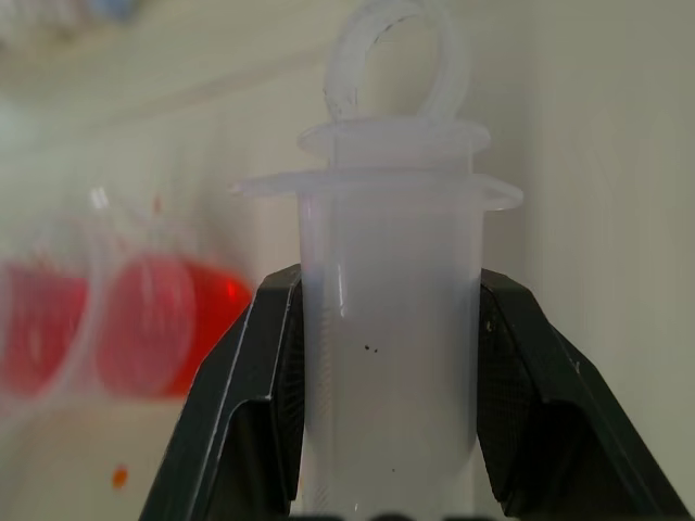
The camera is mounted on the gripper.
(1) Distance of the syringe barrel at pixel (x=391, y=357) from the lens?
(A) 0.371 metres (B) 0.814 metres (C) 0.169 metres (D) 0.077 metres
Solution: D
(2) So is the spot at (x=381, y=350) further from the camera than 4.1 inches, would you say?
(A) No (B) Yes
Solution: A
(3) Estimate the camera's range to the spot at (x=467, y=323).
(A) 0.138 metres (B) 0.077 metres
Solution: B
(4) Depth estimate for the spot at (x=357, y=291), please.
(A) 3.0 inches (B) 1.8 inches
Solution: A
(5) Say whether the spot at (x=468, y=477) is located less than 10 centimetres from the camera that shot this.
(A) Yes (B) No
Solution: A
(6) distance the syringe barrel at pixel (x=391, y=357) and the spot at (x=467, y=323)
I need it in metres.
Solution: 0.015 metres
